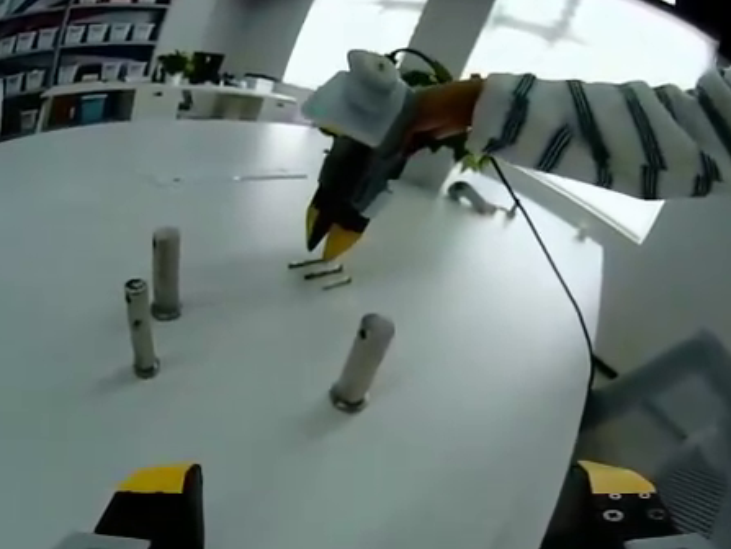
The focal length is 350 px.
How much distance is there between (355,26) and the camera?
3089 mm

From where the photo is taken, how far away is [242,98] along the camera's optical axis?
10.098 feet

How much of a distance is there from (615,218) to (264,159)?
2.265 metres

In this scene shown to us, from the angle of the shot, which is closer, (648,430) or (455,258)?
(648,430)

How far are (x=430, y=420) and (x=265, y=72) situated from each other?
505.9cm

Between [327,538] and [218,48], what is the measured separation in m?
6.070

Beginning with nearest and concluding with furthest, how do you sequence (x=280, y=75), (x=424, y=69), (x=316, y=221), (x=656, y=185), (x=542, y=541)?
(x=542, y=541) → (x=656, y=185) → (x=316, y=221) → (x=424, y=69) → (x=280, y=75)

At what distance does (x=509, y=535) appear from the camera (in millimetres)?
152

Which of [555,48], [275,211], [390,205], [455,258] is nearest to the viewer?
[275,211]

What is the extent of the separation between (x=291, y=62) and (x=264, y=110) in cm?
143.2

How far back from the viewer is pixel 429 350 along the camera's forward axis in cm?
29.2

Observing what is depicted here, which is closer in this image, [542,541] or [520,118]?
[542,541]

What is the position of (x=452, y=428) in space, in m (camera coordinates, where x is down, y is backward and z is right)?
(0.108, -0.221, 0.061)

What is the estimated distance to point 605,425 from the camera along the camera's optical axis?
0.273 metres

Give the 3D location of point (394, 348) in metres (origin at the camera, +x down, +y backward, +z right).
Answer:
(0.061, -0.280, 0.024)

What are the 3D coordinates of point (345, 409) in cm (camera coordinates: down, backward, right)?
(8.6, -20.9, -1.3)

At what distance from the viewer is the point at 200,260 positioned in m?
0.299

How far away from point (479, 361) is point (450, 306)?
0.286ft

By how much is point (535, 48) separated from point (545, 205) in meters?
1.271

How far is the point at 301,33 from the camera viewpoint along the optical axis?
11.757 feet

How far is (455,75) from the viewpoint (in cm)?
240.4

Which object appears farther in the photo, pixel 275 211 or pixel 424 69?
pixel 424 69

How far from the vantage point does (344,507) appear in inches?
5.90
